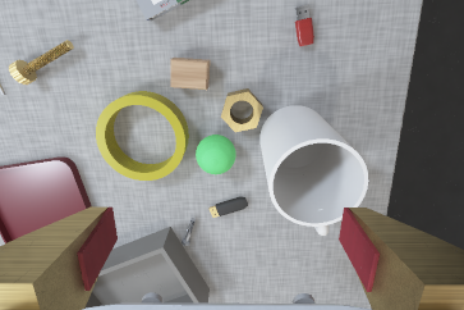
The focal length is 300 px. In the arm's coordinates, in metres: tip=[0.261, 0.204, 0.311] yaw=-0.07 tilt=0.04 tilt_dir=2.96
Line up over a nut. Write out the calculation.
Nut: at (242, 122)
Going straight down, the gripper lands at: (235, 106)
Error right in the picture: about 0.007 m
Error up in the picture: about -0.015 m
Picture right, in the arm's axes = (cos(yaw), sin(yaw)) = (cos(-0.07), sin(-0.07)) = (0.998, -0.070)
Picture up, in the arm's axes = (-sin(yaw), cos(yaw)) = (0.070, 0.998)
Move = error right * picture right + error up * picture up = 0.007 * (0.998, -0.070) + (-0.015) * (0.070, 0.998) = (0.006, -0.015) m
New position = tip + move = (0.261, 0.204) + (0.006, -0.015) = (0.267, 0.189) m
Length of the move = sqrt(0.006^2 + (-0.015)^2) = 0.016 m
Lined up before the move (within 0.02 m)? 0.016 < 0.02, so yes
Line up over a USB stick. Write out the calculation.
USB stick: at (303, 26)
Going straight down, the gripper lands at: (235, 106)
Error right in the picture: about 0.064 m
Error up in the picture: about 0.080 m
Picture right, in the arm's axes = (cos(yaw), sin(yaw)) = (cos(-0.07), sin(-0.07)) = (0.998, -0.070)
Picture up, in the arm's axes = (-sin(yaw), cos(yaw)) = (0.070, 0.998)
Move = error right * picture right + error up * picture up = 0.064 * (0.998, -0.070) + 0.080 * (0.070, 0.998) = (0.069, 0.075) m
New position = tip + move = (0.261, 0.204) + (0.069, 0.075) = (0.330, 0.279) m
Length of the move = sqrt(0.069^2 + 0.075^2) = 0.102 m
Lined up before the move (within 0.02 m)? 0.102 >= 0.02, so no
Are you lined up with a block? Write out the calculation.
Block: at (189, 73)
Going straight down, the gripper lands at: (235, 106)
Error right in the picture: about -0.045 m
Error up in the picture: about 0.036 m
Picture right, in the arm's axes = (cos(yaw), sin(yaw)) = (cos(-0.07), sin(-0.07)) = (0.998, -0.070)
Picture up, in the arm's axes = (-sin(yaw), cos(yaw)) = (0.070, 0.998)
Move = error right * picture right + error up * picture up = -0.045 * (0.998, -0.070) + 0.036 * (0.070, 0.998) = (-0.042, 0.039) m
New position = tip + move = (0.261, 0.204) + (-0.042, 0.039) = (0.219, 0.243) m
Length of the move = sqrt((-0.042)^2 + 0.039^2) = 0.057 m
Lined up (within 0.02 m)? 0.057 >= 0.02, so no
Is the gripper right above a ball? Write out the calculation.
Ball: at (215, 154)
Going straight down, the gripper lands at: (235, 106)
Error right in the picture: about -0.019 m
Error up in the picture: about -0.040 m
Picture right, in the arm's axes = (cos(yaw), sin(yaw)) = (cos(-0.07), sin(-0.07)) = (0.998, -0.070)
Picture up, in the arm's axes = (-sin(yaw), cos(yaw)) = (0.070, 0.998)
Move = error right * picture right + error up * picture up = -0.019 * (0.998, -0.070) + (-0.040) * (0.070, 0.998) = (-0.022, -0.039) m
New position = tip + move = (0.261, 0.204) + (-0.022, -0.039) = (0.239, 0.165) m
Length of the move = sqrt((-0.022)^2 + (-0.039)^2) = 0.045 m
Lined up (within 0.02 m)? 0.045 >= 0.02, so no
